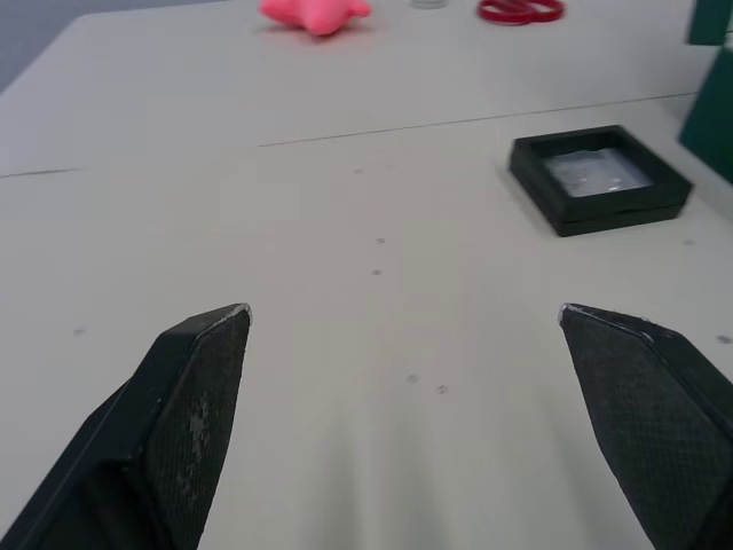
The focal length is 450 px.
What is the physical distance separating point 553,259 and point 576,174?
0.071 meters

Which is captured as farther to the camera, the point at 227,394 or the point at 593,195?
the point at 593,195

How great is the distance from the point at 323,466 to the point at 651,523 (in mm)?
105

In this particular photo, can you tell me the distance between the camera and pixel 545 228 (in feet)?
0.773

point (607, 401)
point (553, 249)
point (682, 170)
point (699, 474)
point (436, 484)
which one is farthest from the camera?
point (682, 170)

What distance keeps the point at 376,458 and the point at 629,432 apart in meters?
0.095

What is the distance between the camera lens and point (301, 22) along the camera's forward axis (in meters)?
0.468

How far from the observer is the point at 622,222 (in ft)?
0.756

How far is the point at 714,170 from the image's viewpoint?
26.1cm

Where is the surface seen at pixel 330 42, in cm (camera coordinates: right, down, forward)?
(-3.7, -23.6, 45.8)

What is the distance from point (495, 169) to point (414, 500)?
0.665 feet

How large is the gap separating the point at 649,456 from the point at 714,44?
28.3 centimetres

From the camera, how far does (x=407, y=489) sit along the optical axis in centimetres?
14.6

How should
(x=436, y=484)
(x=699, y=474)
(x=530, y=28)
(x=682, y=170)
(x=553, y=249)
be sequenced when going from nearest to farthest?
(x=699, y=474), (x=436, y=484), (x=553, y=249), (x=682, y=170), (x=530, y=28)

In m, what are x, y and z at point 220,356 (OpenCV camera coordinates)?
(-0.027, 0.015, 0.083)

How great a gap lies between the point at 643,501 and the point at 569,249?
0.168 m

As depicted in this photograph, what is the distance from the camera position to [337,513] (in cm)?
14.2

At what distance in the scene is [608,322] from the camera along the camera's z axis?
82mm

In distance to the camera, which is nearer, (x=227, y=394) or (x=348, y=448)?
(x=227, y=394)

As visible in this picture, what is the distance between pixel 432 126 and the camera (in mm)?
321

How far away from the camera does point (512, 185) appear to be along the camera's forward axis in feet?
0.870

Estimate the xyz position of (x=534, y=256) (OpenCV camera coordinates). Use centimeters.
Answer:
(8.2, -0.9, 22.1)

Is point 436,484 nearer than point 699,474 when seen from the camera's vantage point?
No
